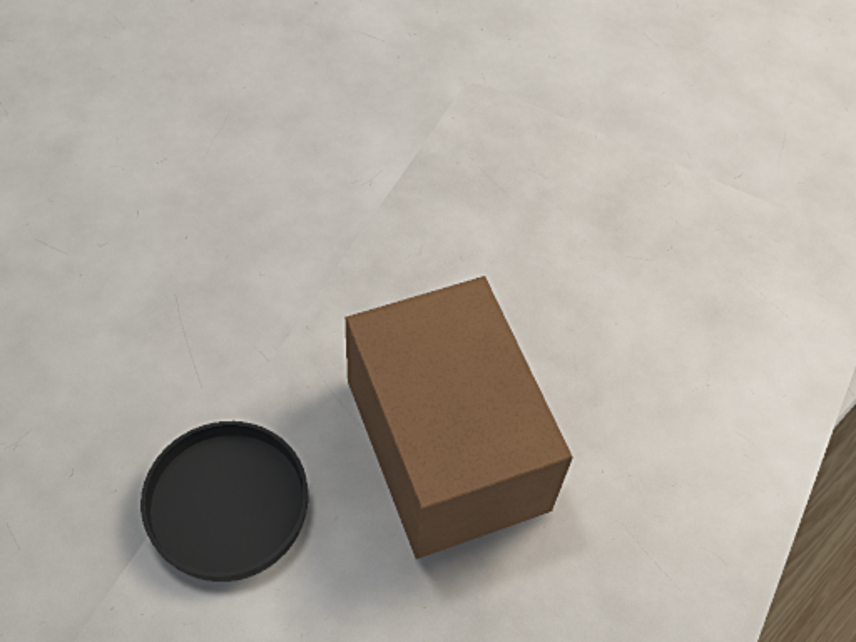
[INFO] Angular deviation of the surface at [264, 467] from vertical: 90°
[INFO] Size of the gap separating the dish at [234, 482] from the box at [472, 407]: 4.5 cm
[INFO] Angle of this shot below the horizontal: 59°
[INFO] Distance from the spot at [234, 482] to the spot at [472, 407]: 15.8 cm
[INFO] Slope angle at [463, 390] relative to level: 0°
